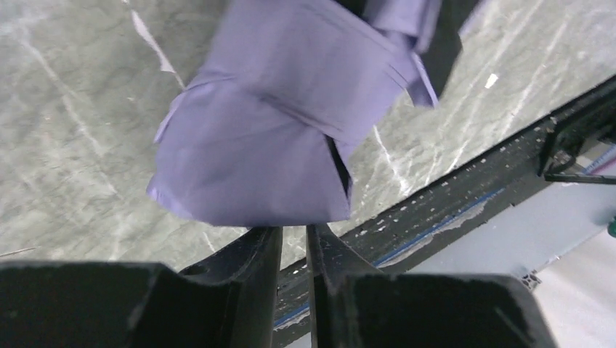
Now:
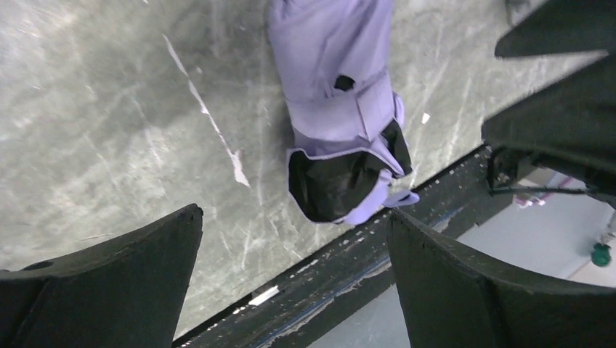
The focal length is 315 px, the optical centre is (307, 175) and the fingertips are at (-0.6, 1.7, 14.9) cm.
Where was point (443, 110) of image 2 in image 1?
[516, 70]
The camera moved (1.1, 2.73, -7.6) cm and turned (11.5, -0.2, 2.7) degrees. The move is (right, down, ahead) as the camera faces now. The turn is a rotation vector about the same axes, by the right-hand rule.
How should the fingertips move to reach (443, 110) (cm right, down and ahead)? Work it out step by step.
Same point in image 1: (516, 70)
Lens distortion: small
Corrected for the turn = (516, 70) rotated by (-11.5, 0.2, -2.7) degrees = (504, 127)
Parallax in x = 504 - 443 = 61 px
Pixels from centre = 504 - 307 = 197 px
Depth = (focal length * move right - pixels from centre * move ahead) / parallax = (315 * 1.1 - 197 * (-7.6)) / 61 = (346.5 - (-1497.2)) / 61 = 1843.7 / 61 = 30.2 cm
Right of the camera: about 13.2 cm
Down from the camera: about -6.4 cm
Offset = (right, down, depth) - fingertips = (13.2, -6.4, 30.2) - (-0.6, 1.7, 14.9) = (13.8, -8.1, 15.3) cm
Is that point where the fingertips would close? no
